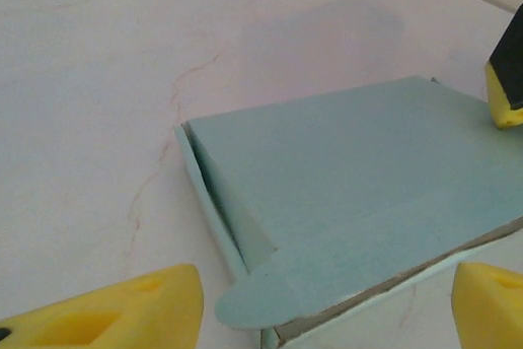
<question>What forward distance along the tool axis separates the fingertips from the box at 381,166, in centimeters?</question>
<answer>11.0 centimeters from the fingertips.</answer>
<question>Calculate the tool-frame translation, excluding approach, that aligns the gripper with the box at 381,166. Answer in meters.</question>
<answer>Aligning the claw with the box at 381,166 in the gripper frame takes 0.029 meters right and 0.032 meters down.</answer>
